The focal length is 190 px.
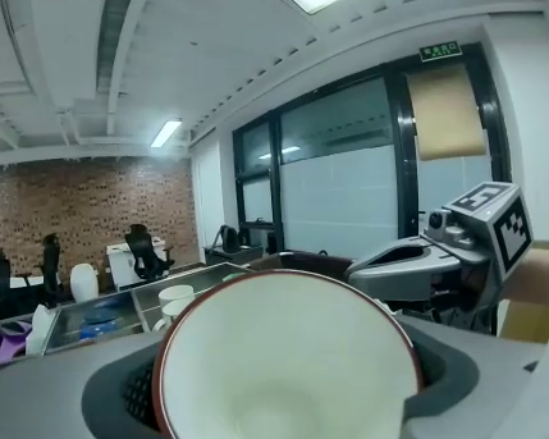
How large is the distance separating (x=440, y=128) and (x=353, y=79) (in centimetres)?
108.2

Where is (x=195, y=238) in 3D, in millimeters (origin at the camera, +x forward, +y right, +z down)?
(4218, -1791, 421)

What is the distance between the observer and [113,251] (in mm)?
2710

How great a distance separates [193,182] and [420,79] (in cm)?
414.2

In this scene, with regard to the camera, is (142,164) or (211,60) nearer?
(211,60)

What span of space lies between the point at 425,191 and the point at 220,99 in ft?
9.649

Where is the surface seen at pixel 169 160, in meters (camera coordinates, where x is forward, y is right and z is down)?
(3.808, -2.226, -1.254)

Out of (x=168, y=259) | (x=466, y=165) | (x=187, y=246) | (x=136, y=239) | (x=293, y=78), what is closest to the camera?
(x=466, y=165)

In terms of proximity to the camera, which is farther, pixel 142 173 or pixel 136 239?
pixel 142 173

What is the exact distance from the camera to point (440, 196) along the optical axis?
138.8 cm

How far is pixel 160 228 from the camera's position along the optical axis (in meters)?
3.686

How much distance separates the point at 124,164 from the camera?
10.404ft

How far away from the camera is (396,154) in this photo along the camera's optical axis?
161.2cm

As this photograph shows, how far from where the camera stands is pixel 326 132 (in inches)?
86.08

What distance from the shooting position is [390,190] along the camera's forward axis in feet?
5.589

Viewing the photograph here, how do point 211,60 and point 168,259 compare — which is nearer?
point 211,60

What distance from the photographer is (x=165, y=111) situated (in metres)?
2.707

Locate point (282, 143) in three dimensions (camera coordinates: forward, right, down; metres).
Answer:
(2.710, 0.102, -1.096)

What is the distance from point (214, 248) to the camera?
254.9 centimetres

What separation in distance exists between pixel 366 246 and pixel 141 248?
298.1 cm

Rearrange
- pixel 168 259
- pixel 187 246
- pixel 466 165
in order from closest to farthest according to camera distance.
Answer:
pixel 466 165
pixel 168 259
pixel 187 246

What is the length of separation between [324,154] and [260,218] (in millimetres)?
1398

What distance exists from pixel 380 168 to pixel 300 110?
138.6 cm
